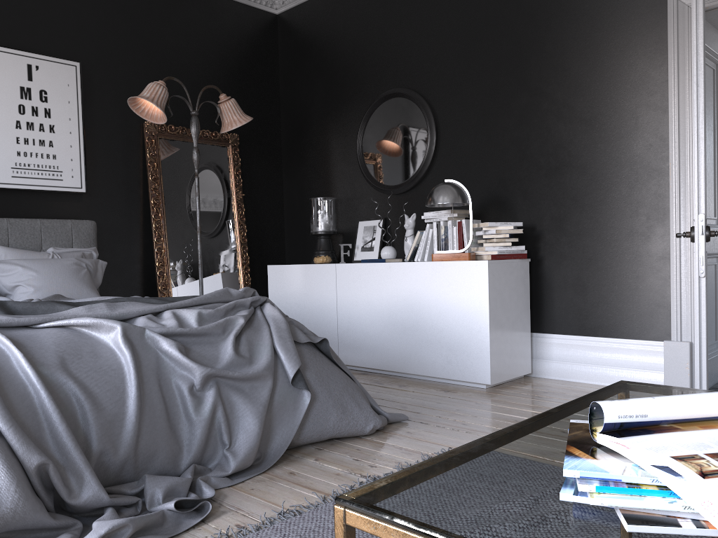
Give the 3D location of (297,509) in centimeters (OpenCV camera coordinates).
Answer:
(-23, 85, 230)

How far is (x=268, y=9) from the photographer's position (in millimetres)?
6451

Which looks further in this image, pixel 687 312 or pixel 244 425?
pixel 687 312

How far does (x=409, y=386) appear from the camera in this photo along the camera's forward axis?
444cm

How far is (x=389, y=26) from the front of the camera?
5.50m

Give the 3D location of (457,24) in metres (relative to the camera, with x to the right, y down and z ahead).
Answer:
(0.79, -2.07, 5.01)

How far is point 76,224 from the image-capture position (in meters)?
4.94

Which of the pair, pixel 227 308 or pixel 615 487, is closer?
pixel 615 487

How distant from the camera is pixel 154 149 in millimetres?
5507

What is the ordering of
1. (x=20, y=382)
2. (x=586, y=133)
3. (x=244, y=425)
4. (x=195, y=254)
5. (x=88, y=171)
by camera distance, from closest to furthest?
(x=20, y=382) → (x=244, y=425) → (x=586, y=133) → (x=88, y=171) → (x=195, y=254)

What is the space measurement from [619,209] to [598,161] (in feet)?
1.19

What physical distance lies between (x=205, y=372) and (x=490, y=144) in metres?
3.11

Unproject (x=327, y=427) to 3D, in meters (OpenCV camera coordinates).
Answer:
(-0.15, 0.72, 3.06)

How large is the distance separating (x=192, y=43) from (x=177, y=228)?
1.78 m

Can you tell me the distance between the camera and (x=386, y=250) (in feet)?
17.0

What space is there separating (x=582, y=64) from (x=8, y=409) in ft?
13.2

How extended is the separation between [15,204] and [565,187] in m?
4.12

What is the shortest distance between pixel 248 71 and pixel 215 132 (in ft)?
2.67

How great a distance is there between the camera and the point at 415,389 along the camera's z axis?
4.33 m

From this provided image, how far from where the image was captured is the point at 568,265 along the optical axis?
14.6 ft

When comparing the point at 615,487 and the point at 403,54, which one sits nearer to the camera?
the point at 615,487

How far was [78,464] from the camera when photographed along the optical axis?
85.1 inches

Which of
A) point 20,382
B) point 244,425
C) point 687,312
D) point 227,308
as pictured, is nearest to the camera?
point 20,382
